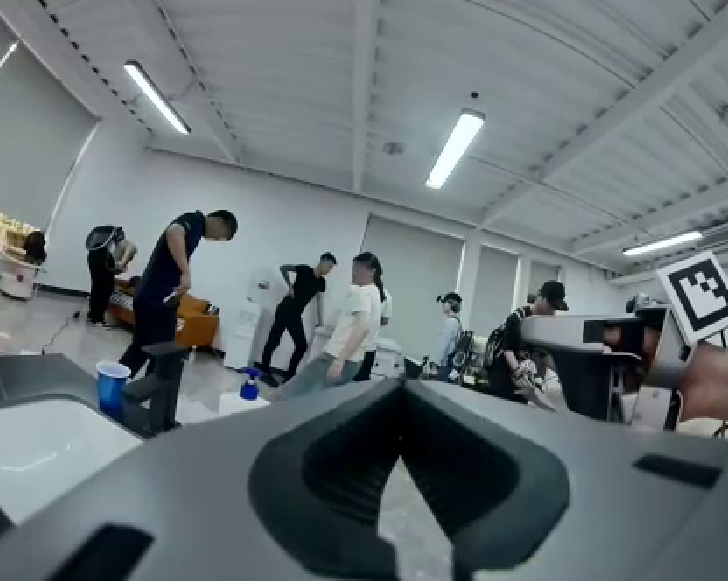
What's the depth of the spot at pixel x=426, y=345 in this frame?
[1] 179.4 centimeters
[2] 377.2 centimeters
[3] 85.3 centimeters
2
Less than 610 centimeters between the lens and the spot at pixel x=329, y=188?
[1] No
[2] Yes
2
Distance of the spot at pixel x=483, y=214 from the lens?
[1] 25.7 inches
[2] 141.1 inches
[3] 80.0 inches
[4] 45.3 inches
2
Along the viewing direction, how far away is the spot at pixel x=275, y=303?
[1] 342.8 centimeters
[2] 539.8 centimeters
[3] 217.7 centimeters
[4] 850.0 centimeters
1
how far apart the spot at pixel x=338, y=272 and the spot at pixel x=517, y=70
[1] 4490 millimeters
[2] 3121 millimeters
2
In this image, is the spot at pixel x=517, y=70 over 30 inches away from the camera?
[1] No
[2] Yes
2
